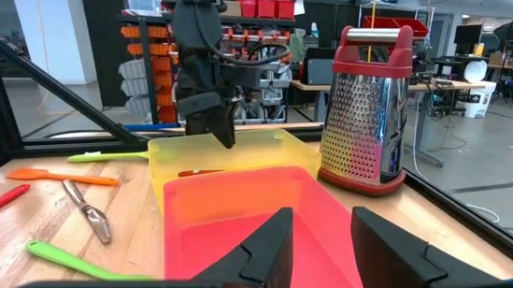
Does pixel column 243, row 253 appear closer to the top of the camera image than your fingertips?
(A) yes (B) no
B
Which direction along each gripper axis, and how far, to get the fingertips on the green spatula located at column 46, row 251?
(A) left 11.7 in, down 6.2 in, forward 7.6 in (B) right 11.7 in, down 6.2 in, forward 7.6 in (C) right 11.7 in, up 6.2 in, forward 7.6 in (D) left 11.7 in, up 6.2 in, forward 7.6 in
A
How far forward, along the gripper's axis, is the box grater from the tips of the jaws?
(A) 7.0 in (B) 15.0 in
B
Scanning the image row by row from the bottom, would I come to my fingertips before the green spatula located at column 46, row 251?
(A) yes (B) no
B
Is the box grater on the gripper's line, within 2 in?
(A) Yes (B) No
B
